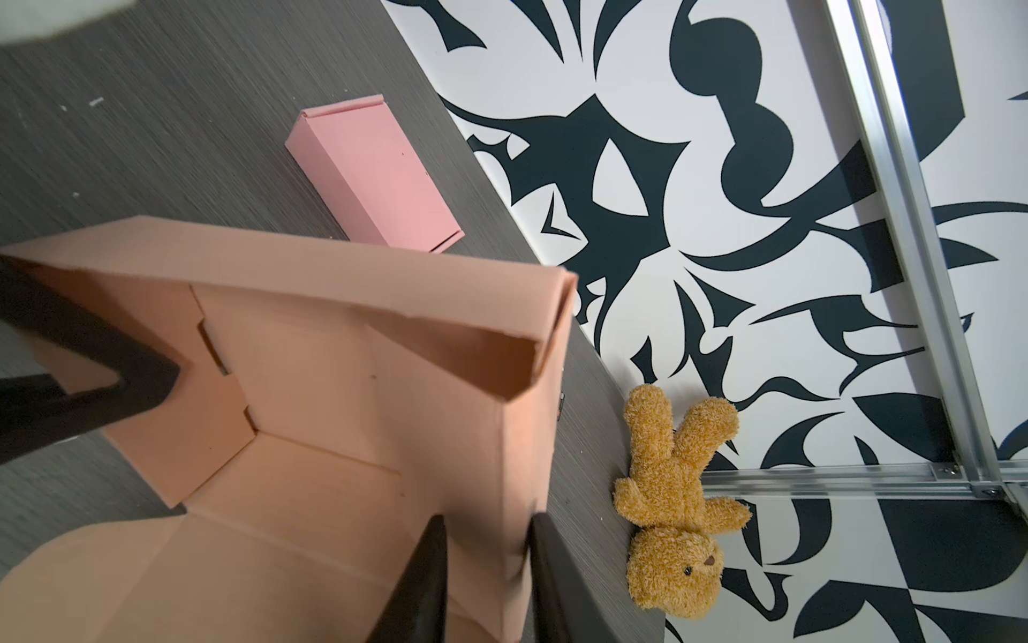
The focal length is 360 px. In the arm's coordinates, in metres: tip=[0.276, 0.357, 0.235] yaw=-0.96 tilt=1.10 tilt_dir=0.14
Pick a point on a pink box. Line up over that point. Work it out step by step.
Pink box: at (348, 143)
Spot straight below the gripper: (486, 530)
Gap right in the image ≈ -0.012 m
Gap up in the image ≈ 0.288 m
Image right, in the arm's axes = (cos(yaw), sin(yaw)) = (cos(-0.96), sin(-0.96)) = (0.574, -0.819)
Image up, in the arm's axes = (-sin(yaw), cos(yaw)) = (0.819, 0.574)
Move = gap right · image right + gap up · image up = -0.012 · (0.574, -0.819) + 0.288 · (0.819, 0.574) = (0.229, 0.175) m
New position = tip + move = (0.276, 0.357) + (0.229, 0.175) = (0.505, 0.532) m
Length of the move = √(0.229² + 0.175²) = 0.288 m
Already lined up (within 0.02 m)? 0.288 ≥ 0.02, so no
